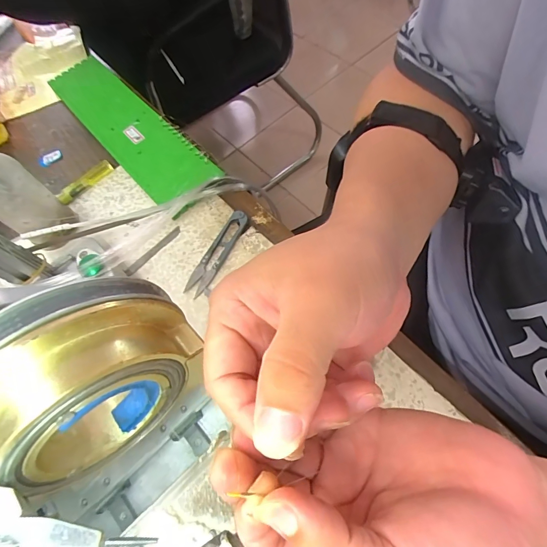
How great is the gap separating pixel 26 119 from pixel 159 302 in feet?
1.629

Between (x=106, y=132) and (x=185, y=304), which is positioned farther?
(x=106, y=132)

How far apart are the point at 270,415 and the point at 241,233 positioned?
0.269m

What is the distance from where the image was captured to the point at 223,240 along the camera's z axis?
38.3cm

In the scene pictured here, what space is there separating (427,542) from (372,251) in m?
0.108

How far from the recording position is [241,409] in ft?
0.474

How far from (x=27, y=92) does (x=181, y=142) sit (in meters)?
0.296

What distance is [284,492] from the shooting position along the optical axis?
135mm

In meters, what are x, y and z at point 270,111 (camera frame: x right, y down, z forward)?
(-0.012, -0.675, 1.501)

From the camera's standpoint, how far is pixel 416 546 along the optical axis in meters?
0.125

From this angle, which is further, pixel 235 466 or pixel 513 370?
pixel 513 370

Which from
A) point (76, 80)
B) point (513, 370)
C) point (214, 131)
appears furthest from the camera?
point (214, 131)

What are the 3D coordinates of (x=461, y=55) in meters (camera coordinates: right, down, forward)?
(0.130, -0.151, 0.251)

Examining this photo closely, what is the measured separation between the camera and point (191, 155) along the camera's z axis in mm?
428

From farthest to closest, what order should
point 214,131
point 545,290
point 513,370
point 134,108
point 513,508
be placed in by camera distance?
point 214,131
point 134,108
point 513,370
point 545,290
point 513,508

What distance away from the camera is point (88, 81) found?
0.518 metres

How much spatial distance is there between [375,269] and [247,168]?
1.241 meters

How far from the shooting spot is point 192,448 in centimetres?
28.1

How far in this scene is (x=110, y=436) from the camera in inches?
7.90

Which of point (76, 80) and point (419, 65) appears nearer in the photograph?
point (419, 65)

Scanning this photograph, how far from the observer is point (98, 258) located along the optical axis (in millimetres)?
331

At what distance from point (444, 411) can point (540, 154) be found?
0.639ft

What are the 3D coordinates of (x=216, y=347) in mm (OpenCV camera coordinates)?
(-25, 33, 159)
